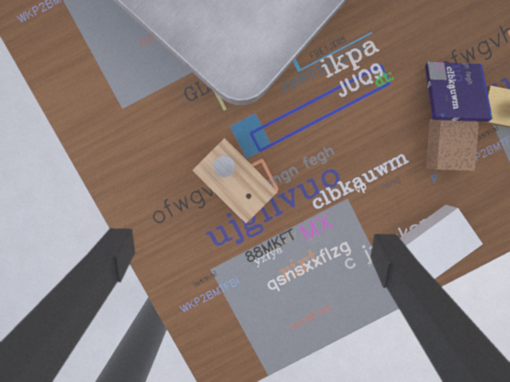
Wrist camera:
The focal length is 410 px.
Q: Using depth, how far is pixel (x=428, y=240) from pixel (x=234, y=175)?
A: Around 23.6 cm.
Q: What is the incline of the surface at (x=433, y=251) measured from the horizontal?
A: Around 0°.
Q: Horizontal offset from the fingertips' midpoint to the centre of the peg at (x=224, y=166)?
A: Around 2.8 cm.
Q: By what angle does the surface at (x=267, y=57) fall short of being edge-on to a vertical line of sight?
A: Around 90°.
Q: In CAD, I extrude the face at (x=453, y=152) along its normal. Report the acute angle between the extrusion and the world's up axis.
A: Around 0°.
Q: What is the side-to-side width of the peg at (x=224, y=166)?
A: Around 2.2 cm.
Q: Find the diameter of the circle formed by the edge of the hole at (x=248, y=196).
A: Around 0.6 cm.
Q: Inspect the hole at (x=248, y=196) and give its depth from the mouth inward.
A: Around 1.1 cm.
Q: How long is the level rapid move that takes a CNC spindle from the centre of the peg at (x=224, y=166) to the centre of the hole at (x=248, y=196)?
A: Around 4.1 cm.
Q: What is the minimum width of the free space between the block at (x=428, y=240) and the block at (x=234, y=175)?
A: Around 16.3 cm.
